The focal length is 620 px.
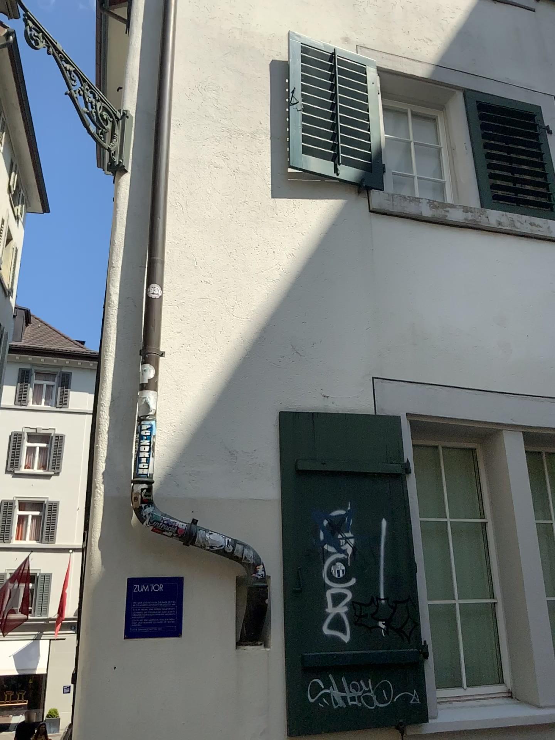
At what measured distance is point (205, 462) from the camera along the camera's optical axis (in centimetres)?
341

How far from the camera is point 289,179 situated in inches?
165

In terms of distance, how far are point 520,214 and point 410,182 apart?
2.89ft

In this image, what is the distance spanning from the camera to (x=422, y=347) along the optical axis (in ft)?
13.3

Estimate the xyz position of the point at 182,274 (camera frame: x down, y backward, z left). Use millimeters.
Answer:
(-563, -3729, 583)

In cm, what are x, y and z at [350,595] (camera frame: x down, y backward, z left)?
(123, -335, -39)

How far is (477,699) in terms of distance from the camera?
3678 millimetres

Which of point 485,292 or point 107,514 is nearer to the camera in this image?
point 107,514

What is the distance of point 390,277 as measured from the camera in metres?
4.17

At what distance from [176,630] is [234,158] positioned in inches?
114

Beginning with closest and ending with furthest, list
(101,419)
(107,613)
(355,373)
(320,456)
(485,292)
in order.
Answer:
(107,613) < (101,419) < (320,456) < (355,373) < (485,292)

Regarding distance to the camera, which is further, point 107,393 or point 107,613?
point 107,393

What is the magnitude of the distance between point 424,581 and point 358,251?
7.10 ft

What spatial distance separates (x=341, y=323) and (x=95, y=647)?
228cm

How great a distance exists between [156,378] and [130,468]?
515mm

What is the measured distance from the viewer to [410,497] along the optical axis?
3.80 meters

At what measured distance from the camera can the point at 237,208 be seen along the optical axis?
400 centimetres

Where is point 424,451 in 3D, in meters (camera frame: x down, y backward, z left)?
(0.57, -4.21, -1.00)

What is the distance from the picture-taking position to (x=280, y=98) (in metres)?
4.36

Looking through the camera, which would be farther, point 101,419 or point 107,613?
point 101,419

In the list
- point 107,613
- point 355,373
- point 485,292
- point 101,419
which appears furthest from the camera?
point 485,292

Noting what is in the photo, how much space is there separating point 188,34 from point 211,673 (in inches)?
159

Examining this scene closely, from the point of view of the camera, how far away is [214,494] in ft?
11.0
